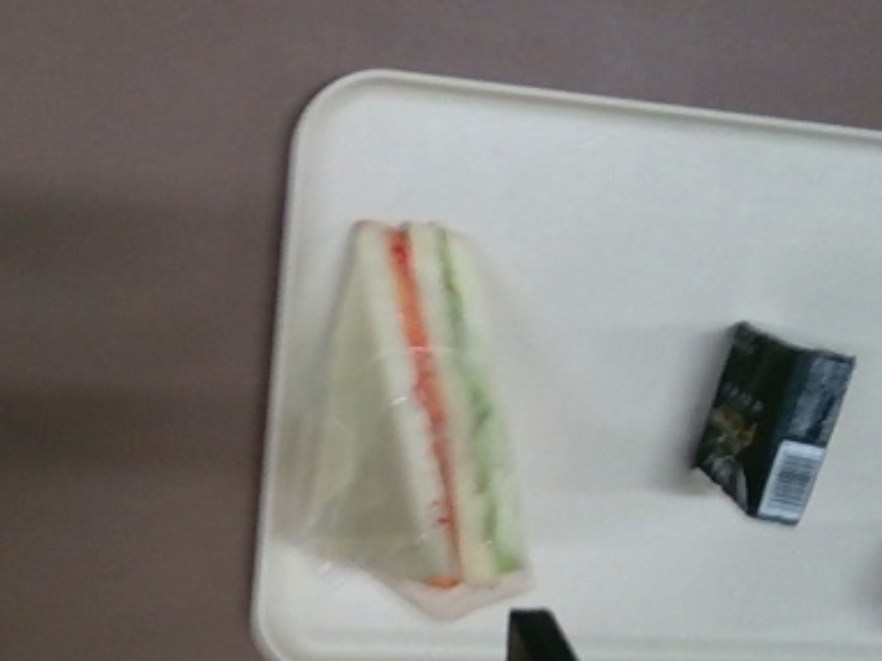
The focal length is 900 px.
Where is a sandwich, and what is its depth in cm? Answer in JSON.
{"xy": [421, 433], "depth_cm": 33.7}
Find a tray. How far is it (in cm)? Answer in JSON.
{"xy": [666, 620], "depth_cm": 43.2}
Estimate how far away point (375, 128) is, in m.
0.37
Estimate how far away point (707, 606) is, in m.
0.43
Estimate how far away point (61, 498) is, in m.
0.39
